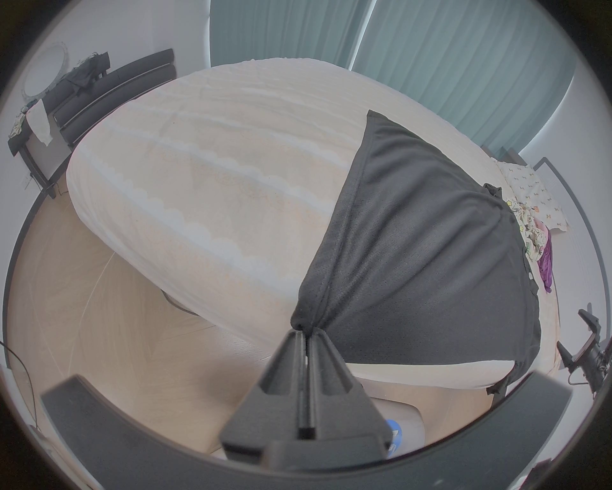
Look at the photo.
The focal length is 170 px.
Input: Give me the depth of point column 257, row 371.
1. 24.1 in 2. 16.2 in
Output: 2. 16.2 in
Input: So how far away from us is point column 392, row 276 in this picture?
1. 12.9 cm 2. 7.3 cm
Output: 1. 12.9 cm
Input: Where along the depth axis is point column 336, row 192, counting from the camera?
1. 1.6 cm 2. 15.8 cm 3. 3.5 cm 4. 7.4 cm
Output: 2. 15.8 cm
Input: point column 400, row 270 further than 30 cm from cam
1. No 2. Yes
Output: 1. No
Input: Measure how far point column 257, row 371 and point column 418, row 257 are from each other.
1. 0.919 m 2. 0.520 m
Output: 2. 0.520 m
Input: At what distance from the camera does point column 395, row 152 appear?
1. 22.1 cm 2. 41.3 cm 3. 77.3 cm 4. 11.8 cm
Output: 1. 22.1 cm
